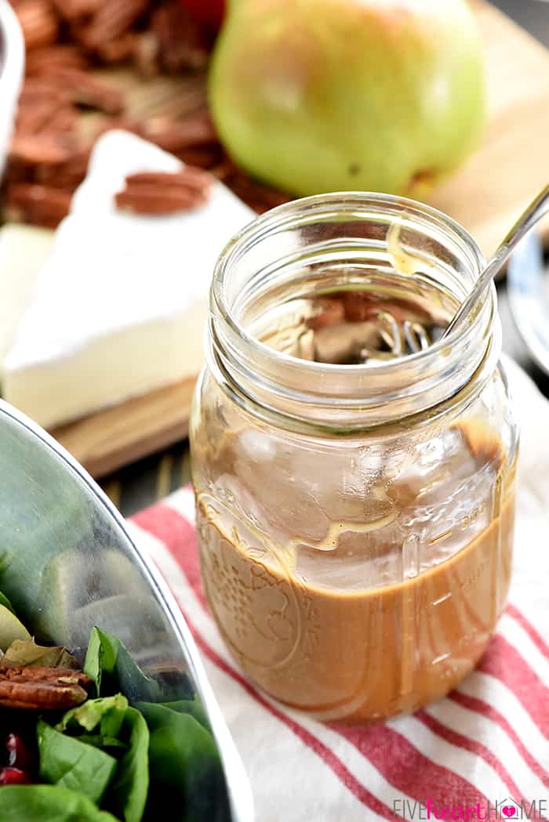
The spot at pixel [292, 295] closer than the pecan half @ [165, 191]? Yep
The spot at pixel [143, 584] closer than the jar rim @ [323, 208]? Yep
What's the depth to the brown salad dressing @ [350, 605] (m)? About 0.40 meters from the camera.
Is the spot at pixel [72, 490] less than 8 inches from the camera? Nope
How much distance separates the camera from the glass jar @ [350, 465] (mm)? Depth: 391 millimeters.
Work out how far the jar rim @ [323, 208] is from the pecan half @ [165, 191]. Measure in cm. It's about 18 centimeters.
